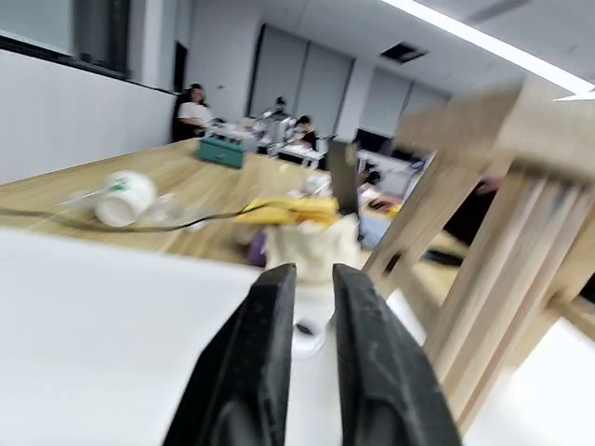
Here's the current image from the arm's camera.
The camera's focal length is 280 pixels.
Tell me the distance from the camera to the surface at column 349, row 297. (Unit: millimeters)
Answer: Approximately 71 millimeters
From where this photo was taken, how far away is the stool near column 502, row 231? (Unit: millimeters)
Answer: Approximately 140 millimeters
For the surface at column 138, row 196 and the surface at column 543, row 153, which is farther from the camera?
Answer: The surface at column 138, row 196
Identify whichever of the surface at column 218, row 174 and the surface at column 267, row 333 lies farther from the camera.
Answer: The surface at column 218, row 174
